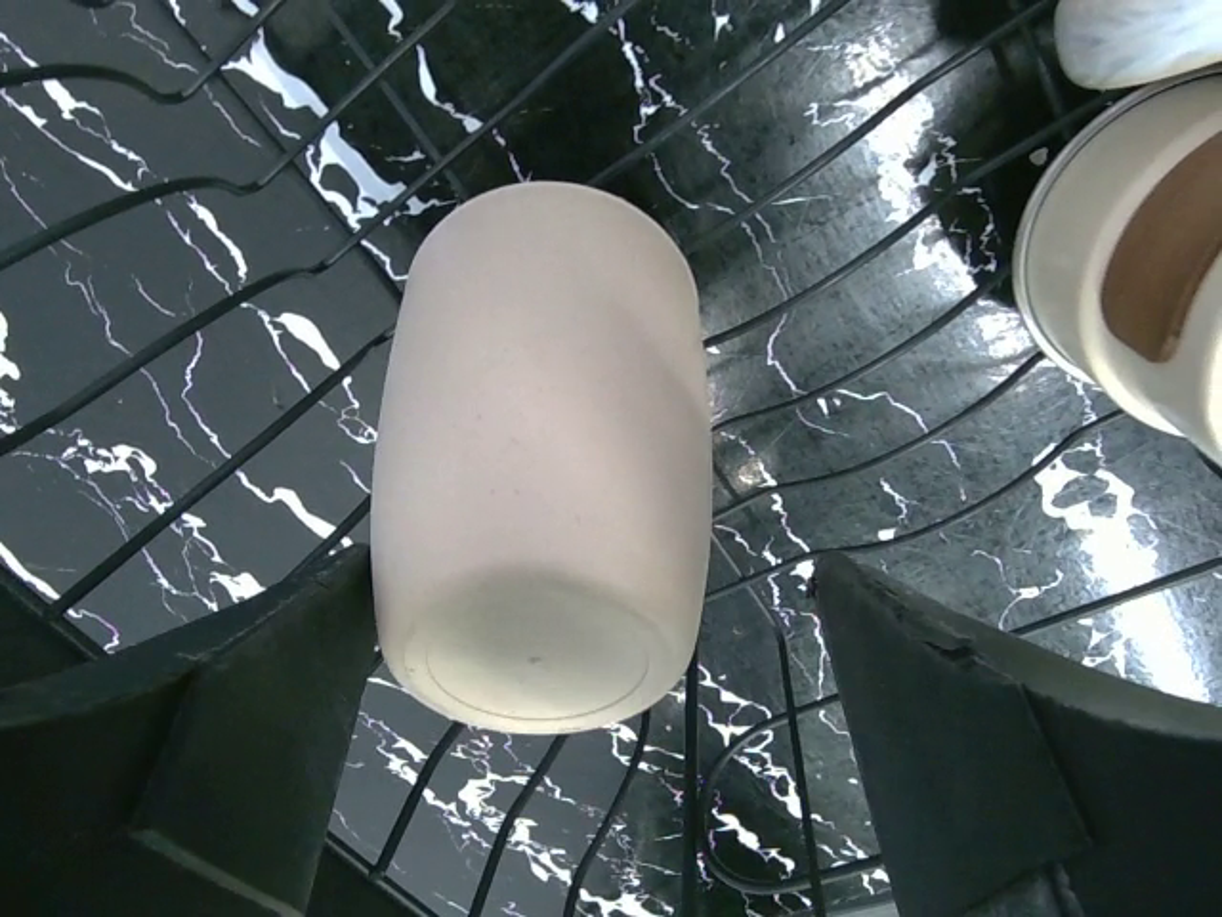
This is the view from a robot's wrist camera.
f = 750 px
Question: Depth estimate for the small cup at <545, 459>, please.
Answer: 0.120 meters.

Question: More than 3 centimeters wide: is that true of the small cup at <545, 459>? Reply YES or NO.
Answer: YES.

